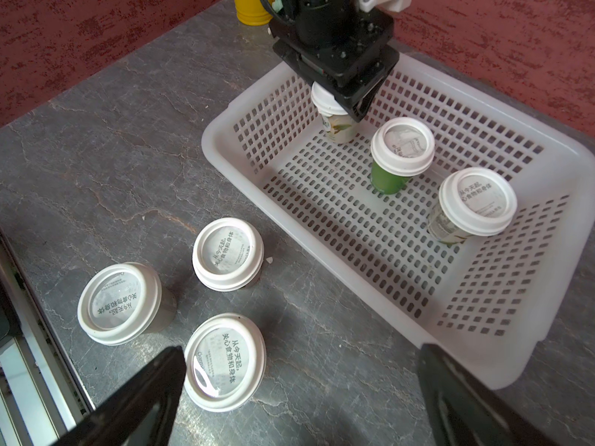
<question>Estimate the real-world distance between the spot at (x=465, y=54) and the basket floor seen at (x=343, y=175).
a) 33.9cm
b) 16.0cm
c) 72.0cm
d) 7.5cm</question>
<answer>a)</answer>
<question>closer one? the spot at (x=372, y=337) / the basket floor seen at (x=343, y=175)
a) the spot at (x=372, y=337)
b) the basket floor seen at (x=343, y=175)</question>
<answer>a)</answer>
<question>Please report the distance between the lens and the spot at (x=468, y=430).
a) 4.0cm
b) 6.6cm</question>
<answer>b)</answer>
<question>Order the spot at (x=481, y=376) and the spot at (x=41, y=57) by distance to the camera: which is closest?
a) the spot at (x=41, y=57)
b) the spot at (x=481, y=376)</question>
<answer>b)</answer>
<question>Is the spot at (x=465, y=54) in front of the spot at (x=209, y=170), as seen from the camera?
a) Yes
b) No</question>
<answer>b)</answer>
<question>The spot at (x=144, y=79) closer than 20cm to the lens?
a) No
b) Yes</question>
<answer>a)</answer>
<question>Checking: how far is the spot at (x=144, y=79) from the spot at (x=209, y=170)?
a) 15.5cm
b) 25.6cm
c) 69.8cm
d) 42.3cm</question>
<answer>b)</answer>
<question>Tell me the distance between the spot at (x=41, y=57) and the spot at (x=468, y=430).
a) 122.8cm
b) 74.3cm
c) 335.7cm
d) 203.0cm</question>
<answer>b)</answer>
